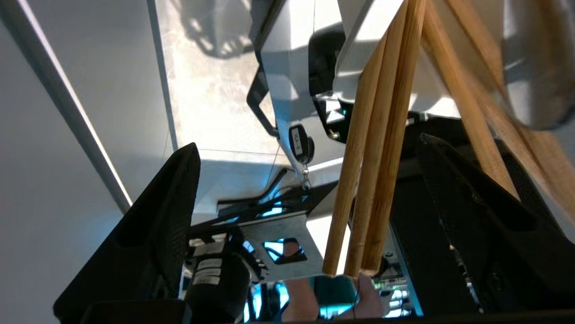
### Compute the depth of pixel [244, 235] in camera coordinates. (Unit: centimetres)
It's roughly 45.9 centimetres from the lens.

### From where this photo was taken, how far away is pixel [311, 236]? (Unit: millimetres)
445 millimetres.

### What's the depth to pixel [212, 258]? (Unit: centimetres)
Somewhere near 44.0 centimetres.

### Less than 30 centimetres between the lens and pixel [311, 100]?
No

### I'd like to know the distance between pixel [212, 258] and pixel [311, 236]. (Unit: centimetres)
I get 15.4 centimetres.

